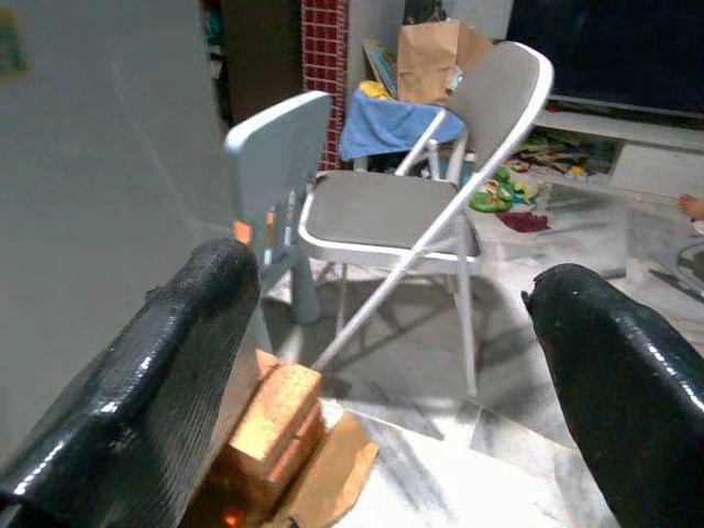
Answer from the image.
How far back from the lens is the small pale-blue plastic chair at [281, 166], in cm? About 84.7 cm from the camera.
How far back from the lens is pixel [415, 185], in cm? About 107.4 cm from the camera.
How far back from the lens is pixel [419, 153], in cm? About 111.7 cm from the camera.
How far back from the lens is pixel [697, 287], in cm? About 139.1 cm from the camera.
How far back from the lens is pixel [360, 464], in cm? About 88.1 cm from the camera.
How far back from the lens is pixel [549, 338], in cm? About 9.7 cm from the camera.
